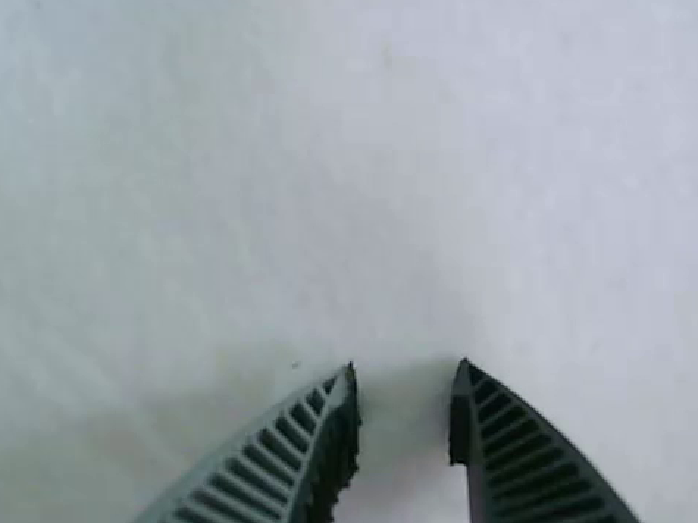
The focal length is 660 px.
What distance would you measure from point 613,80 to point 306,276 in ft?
0.260

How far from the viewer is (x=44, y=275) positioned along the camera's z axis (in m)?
0.140

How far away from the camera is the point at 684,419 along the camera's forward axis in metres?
0.148

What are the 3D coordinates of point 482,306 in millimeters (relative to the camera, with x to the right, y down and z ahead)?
(30, 10, 145)

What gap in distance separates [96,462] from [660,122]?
0.141m

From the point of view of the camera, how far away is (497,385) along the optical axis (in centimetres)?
12.1

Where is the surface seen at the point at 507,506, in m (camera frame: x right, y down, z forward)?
(0.022, 0.034, 0.091)

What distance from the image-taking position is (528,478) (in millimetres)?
94

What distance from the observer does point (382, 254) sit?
0.144 meters

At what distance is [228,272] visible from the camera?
0.466ft

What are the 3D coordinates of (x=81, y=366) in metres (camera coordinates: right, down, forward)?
(-0.055, 0.022, 0.142)

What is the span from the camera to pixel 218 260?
14.2 centimetres

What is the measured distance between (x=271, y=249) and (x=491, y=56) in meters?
0.062

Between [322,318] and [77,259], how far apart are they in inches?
2.02

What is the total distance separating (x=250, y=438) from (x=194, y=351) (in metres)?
0.044

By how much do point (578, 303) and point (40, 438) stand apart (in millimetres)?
119

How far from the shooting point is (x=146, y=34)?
139 millimetres

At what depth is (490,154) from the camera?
0.143m
